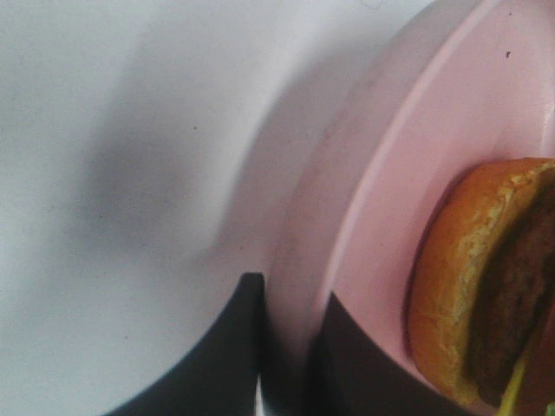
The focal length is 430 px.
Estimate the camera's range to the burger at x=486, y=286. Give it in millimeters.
The depth is 138 mm.
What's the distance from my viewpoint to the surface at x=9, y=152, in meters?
Close to 0.115 m.
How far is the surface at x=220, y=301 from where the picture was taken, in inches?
The camera is 6.3 in from the surface at x=220, y=301.
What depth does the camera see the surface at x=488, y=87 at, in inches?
The surface at x=488, y=87 sits about 5.4 in away.
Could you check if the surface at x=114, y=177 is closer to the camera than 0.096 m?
no
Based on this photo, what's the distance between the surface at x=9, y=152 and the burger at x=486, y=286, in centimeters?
Straight line: 14.4 cm.
